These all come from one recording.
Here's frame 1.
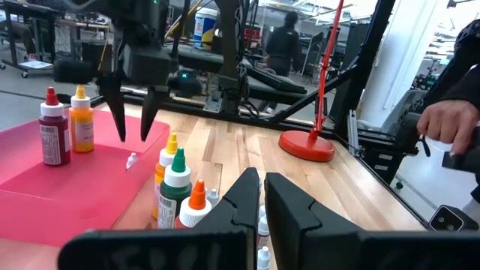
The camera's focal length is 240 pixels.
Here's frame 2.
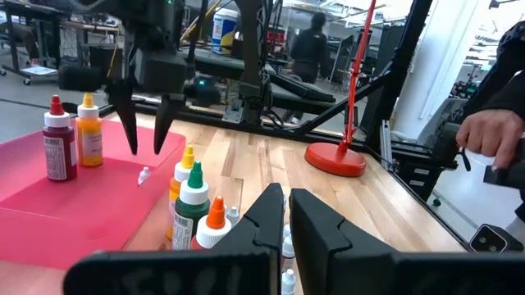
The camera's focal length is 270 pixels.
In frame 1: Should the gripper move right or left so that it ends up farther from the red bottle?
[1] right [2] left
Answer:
[1]
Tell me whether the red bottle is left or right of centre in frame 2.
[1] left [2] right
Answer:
[1]
